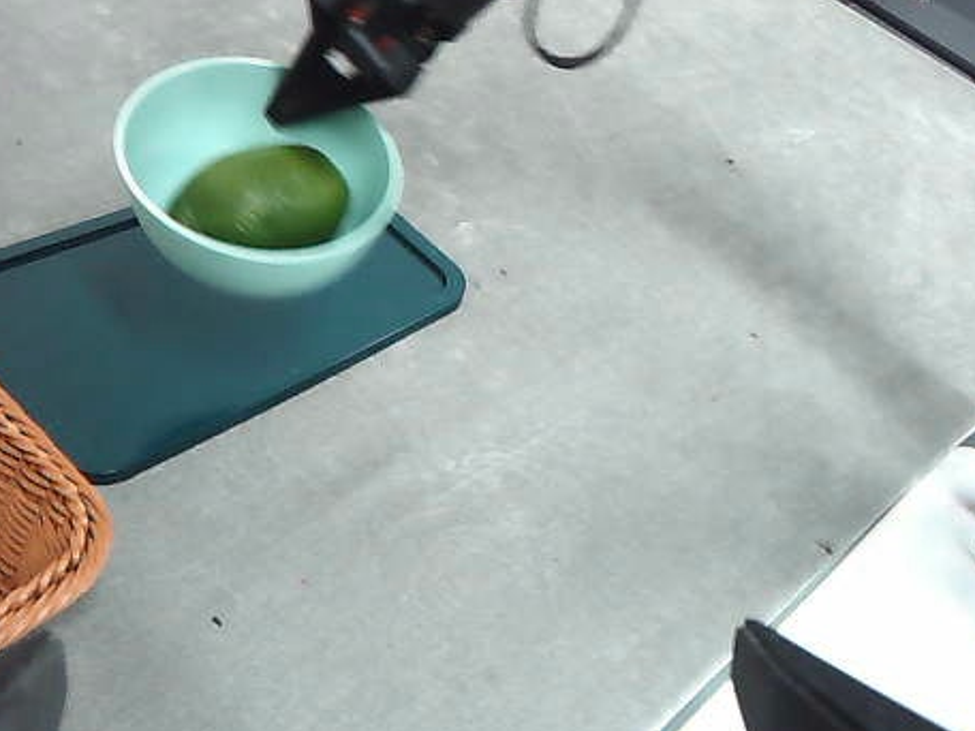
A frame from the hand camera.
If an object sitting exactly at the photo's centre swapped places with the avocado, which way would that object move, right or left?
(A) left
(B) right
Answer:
A
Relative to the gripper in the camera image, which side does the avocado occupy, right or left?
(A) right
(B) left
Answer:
B
